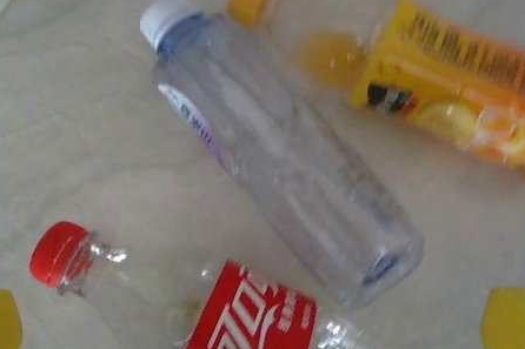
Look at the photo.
Q1. After a horizontal mirror of the image, is the red-label bottle at (236, 342) found to the left or right of the juice bottle at (477, 91)?
1: left
2: right
A1. 2

Q2. If the gripper ignored the item closer to the image's top edge, which of the juice bottle at (477, 91) or the red-label bottle at (236, 342) would it pick?
1: the juice bottle
2: the red-label bottle
A2. 2

Q3. Suppose the juice bottle at (477, 91) gets towed away from the red-label bottle at (236, 342). Which side of the juice bottle at (477, 91) is at the back, left or right?
1: right
2: left
A3. 2

